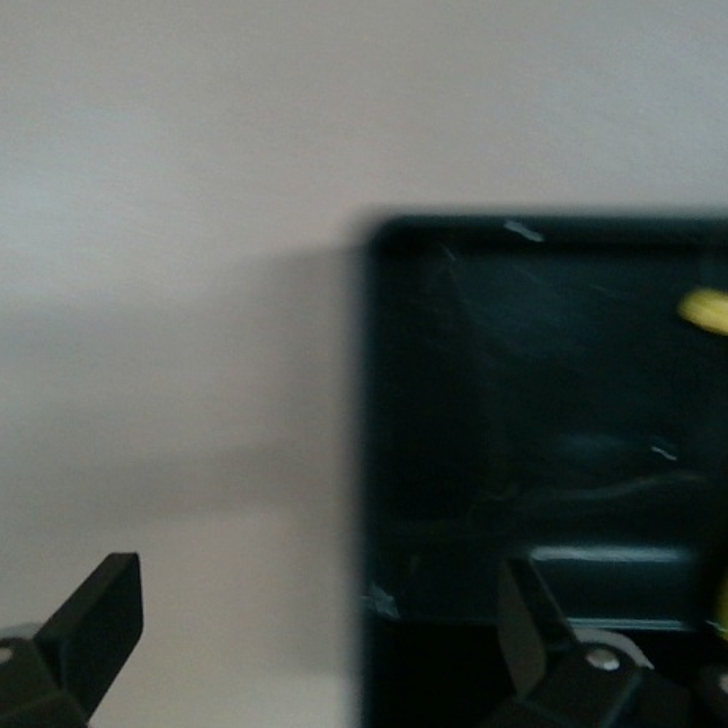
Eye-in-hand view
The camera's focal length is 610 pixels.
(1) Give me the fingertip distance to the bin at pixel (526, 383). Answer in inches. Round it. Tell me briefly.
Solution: 7 inches in a straight line.
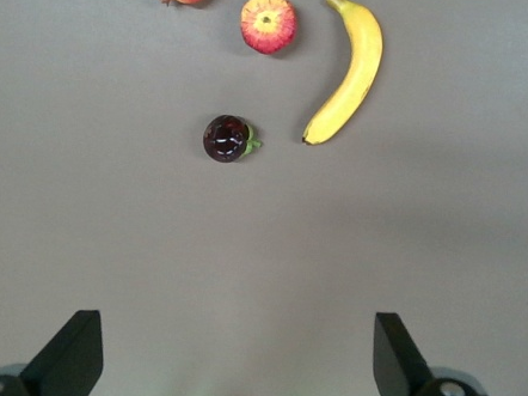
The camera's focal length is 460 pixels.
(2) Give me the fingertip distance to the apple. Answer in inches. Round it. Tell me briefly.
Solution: 17 inches in a straight line.
